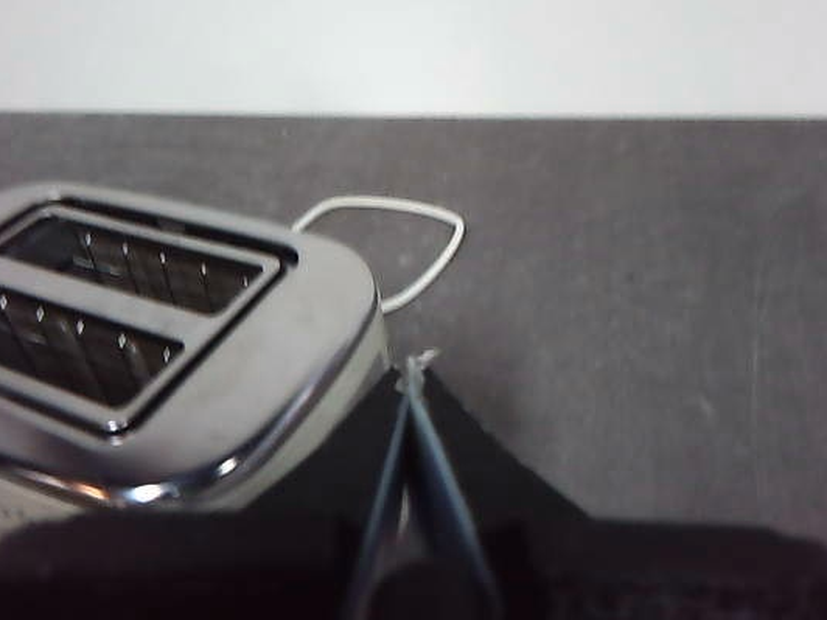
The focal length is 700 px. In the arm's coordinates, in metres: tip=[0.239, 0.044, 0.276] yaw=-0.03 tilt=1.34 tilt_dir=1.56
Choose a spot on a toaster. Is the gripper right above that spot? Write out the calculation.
Toaster: at (146, 327)
Where the gripper would land: below the picture
Gap right in the picture ≈ -0.120 m
Gap up in the picture ≈ 0.123 m
Picture right, in the arm's axes = (cos(yaw), sin(yaw)) = (cos(-0.03), sin(-0.03)) = (1.000, -0.030)
Picture up, in the arm's axes = (-sin(yaw), cos(yaw)) = (0.030, 1.000)
Move = gap right × picture right + gap up × picture up = -0.120 × (1.000, -0.030) + 0.123 × (0.030, 1.000) = (-0.116, 0.127) m
New position = tip + move = (0.239, 0.044) + (-0.116, 0.127) = (0.123, 0.171) m
Length of the move = √((-0.116)² + 0.127²) = 0.172 m
Lined up (within 0.02 m)? 0.172 ≥ 0.02, so no
